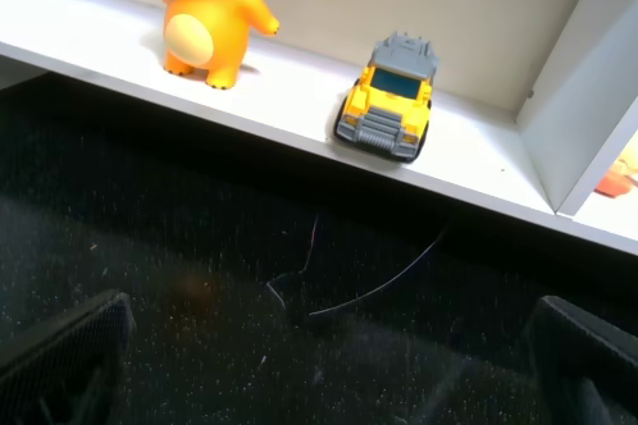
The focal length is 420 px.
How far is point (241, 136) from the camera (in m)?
0.47
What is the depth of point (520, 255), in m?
0.39
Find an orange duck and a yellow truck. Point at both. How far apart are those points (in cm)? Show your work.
Orange duck: at (208, 22), depth ~ 30.2 cm
Yellow truck: at (392, 86), depth ~ 27.7 cm
Difference across the image ~ 14.0 cm
Depth difference = 30.2 - 27.7 = 2.5 cm
Straight-line distance = sqrt(difference across the image**2 + depth difference**2) = sqrt(14.0**2 + 2.5**2) = 14.2 cm
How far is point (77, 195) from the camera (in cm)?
34.1
